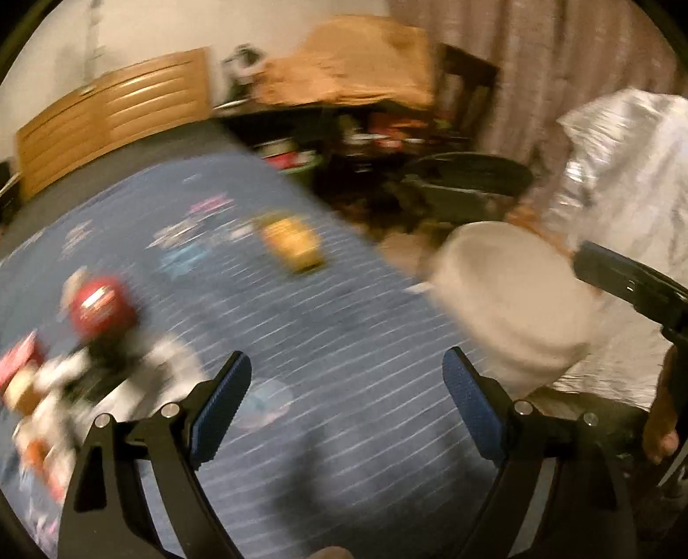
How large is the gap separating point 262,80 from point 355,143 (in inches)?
32.82

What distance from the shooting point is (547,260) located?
0.348 metres

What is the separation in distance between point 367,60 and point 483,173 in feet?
3.139

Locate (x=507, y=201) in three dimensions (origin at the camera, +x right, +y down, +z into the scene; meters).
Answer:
(0.757, -0.366, 1.053)

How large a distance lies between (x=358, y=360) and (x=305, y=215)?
26.3 centimetres

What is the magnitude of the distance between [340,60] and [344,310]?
1538 mm

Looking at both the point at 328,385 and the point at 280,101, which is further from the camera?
the point at 280,101

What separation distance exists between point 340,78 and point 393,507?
5.229ft

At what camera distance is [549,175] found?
2.711 feet

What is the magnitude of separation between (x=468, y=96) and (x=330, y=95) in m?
0.648

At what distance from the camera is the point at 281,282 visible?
277mm

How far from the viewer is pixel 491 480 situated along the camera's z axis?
134mm

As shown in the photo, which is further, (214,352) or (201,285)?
(201,285)

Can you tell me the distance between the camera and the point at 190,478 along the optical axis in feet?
0.140

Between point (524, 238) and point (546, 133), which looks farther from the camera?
point (546, 133)

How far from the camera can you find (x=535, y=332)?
0.683 feet

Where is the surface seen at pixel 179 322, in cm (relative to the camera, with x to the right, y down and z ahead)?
(-16.3, 4.1, 22.8)

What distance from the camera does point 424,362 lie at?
0.701 feet

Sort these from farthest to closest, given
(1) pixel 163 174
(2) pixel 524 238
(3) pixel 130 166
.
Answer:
1. (3) pixel 130 166
2. (1) pixel 163 174
3. (2) pixel 524 238

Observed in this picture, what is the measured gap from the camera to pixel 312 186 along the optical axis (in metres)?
1.275

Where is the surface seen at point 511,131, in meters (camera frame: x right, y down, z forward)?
(0.724, -0.651, 0.873)

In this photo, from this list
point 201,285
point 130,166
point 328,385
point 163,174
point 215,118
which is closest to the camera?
point 328,385

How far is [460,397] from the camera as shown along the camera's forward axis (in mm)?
90
